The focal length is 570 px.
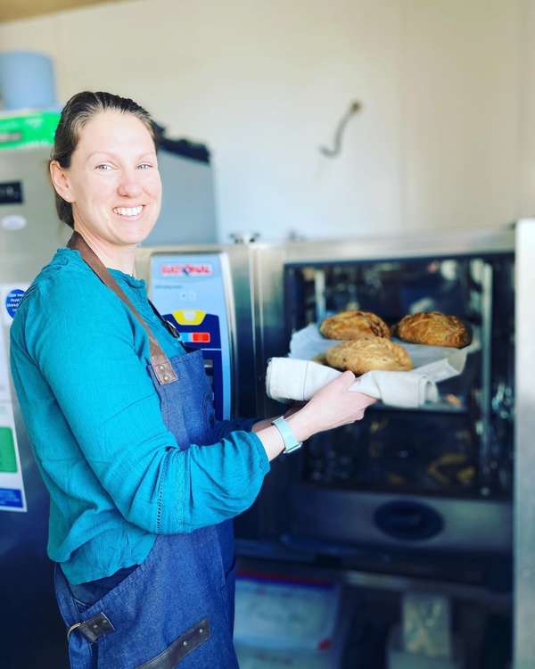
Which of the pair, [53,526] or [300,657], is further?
[300,657]

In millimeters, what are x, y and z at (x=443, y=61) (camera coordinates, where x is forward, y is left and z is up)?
(2023, -627, 974)

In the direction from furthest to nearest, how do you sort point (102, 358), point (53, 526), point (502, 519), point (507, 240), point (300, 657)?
point (300, 657) → point (502, 519) → point (507, 240) → point (53, 526) → point (102, 358)

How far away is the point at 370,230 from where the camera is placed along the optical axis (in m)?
2.20

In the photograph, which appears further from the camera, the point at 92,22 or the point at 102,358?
the point at 92,22

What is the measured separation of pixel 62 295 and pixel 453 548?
109 cm

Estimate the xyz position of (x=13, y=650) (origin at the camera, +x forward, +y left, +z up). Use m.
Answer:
(1.27, 0.57, -0.71)

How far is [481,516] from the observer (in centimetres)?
133

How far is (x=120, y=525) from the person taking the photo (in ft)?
2.72

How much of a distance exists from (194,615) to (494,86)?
76.1 inches

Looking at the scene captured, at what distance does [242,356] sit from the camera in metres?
1.12

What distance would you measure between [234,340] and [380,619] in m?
1.54

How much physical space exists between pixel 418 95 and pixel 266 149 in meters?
0.60

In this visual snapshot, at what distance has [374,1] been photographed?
6.77ft

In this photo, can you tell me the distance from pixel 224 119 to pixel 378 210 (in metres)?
0.73

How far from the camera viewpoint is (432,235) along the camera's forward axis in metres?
1.13

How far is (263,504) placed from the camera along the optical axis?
4.48 feet

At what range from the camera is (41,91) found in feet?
6.84

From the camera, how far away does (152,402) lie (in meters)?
0.77

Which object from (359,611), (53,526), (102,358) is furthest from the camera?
(359,611)

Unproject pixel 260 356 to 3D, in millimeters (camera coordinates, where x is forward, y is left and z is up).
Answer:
(1115, 13, -43)

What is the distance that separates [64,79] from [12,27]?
35 centimetres
